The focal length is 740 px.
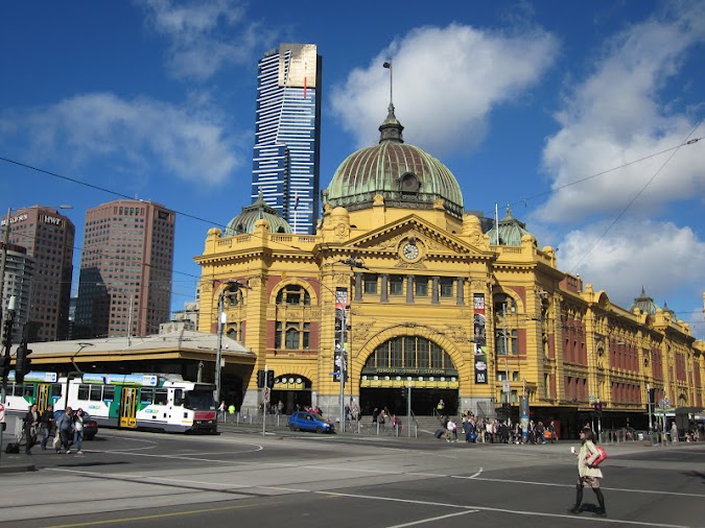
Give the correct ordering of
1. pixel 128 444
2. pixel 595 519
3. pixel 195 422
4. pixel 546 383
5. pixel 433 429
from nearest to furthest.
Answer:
pixel 595 519, pixel 128 444, pixel 195 422, pixel 433 429, pixel 546 383

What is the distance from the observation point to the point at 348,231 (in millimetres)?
63938

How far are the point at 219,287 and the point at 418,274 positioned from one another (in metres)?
18.7

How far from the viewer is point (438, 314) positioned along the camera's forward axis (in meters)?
63.1

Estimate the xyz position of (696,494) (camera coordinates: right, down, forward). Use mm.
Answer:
(9170, 6146, 19656)

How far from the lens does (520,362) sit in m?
68.0

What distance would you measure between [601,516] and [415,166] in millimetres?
58536

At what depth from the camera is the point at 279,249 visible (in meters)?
65.6

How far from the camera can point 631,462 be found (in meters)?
32.7

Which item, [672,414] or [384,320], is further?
[672,414]

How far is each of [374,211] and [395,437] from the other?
2489 cm

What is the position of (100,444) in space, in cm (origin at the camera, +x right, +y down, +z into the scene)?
(-1113, 797, 3256)

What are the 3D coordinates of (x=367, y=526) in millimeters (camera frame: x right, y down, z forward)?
(262, 4703, 13188)

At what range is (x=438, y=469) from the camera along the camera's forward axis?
25625 millimetres

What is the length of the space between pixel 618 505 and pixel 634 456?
23689mm

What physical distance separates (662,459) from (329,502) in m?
25.7

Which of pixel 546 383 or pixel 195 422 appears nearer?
pixel 195 422

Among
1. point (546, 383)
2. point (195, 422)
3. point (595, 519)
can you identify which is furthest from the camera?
point (546, 383)

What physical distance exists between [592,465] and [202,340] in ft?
160

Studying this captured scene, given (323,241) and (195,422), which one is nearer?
(195,422)

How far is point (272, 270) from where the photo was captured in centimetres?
6600

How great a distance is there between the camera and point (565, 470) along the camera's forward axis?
26969 millimetres

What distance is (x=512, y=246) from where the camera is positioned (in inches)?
2726
